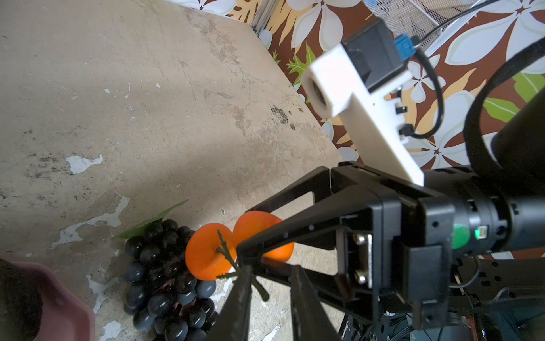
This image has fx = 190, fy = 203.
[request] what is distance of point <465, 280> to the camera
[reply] Its depth is about 27.4 cm.
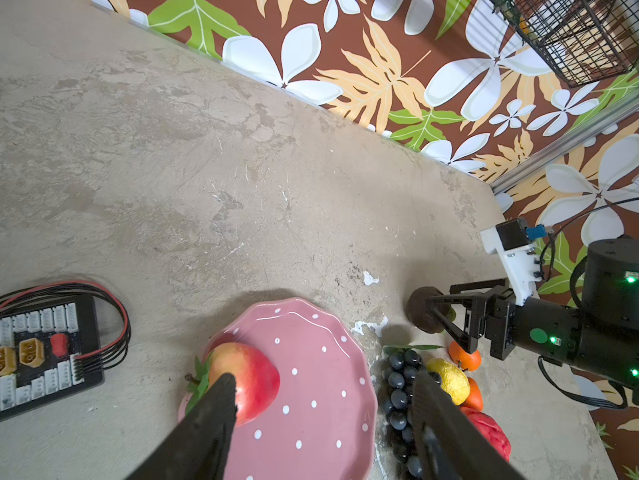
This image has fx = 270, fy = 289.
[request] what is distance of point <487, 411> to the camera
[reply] Its depth is about 41.1 cm.
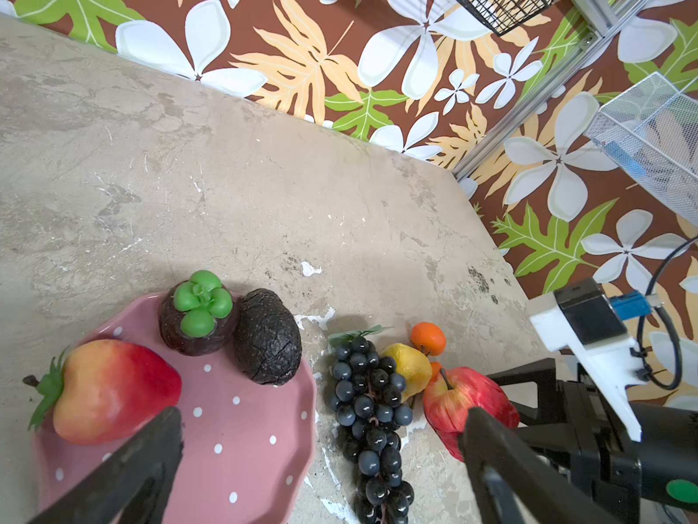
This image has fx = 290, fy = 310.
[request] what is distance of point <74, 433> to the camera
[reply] Its depth is about 15.4 cm.
